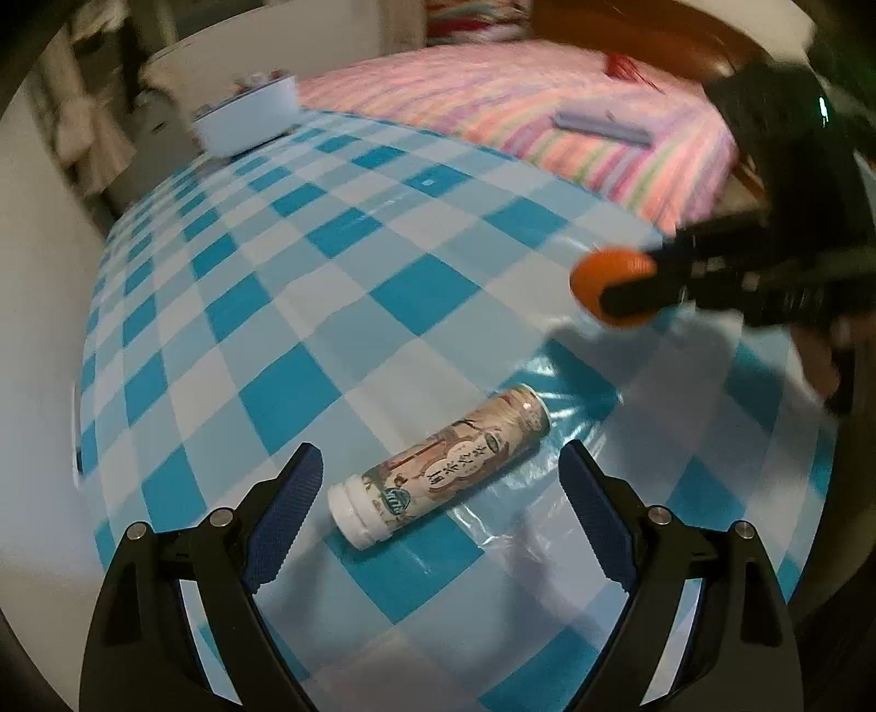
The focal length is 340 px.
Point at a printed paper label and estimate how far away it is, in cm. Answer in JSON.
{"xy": [446, 466], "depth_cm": 13.1}
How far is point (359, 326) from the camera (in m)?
0.211
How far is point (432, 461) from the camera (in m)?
0.132
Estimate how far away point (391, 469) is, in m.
0.133
